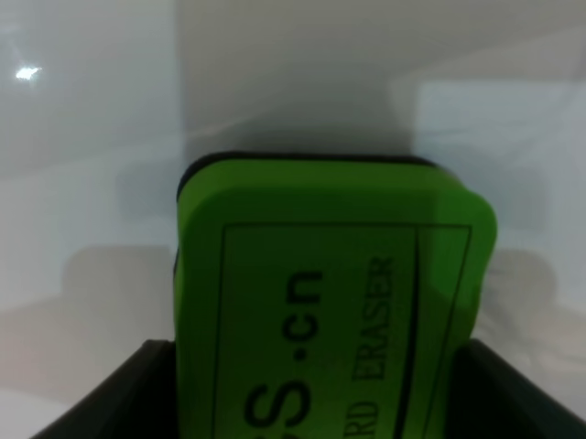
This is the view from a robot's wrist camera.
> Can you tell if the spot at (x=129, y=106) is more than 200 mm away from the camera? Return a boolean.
false
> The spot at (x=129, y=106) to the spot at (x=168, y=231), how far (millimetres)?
My estimate is 29 mm.
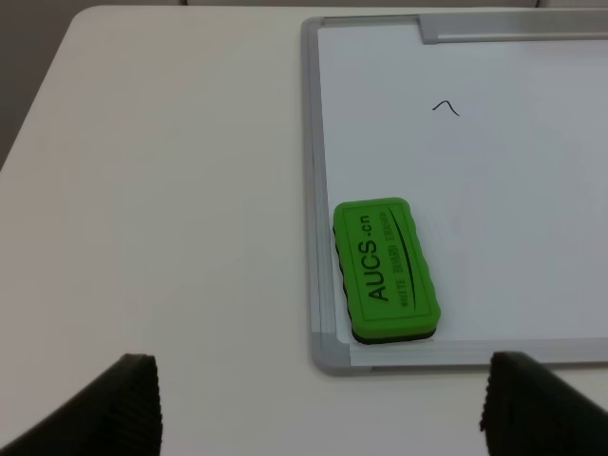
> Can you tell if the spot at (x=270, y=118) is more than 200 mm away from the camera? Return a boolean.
true
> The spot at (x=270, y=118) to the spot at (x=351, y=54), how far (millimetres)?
My estimate is 113 mm.
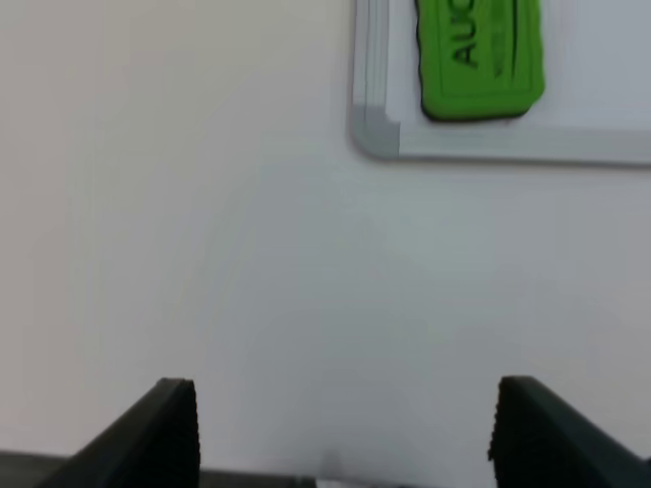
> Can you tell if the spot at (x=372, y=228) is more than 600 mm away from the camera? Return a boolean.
false
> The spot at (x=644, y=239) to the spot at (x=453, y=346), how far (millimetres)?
My estimate is 103 mm.
